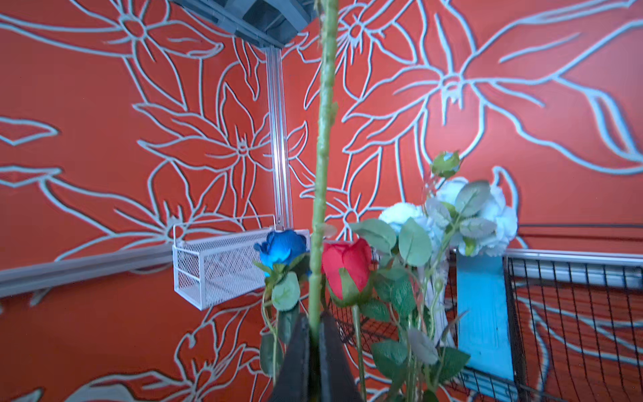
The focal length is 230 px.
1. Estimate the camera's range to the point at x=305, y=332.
0.081 m
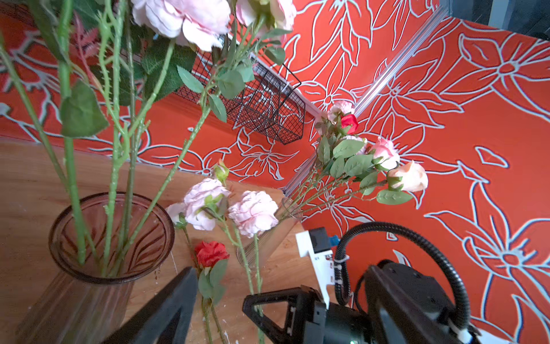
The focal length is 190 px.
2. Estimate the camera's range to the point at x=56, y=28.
0.127 m
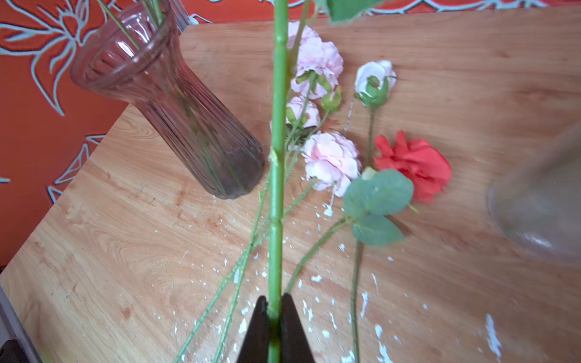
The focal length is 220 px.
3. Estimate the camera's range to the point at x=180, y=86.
0.193 m
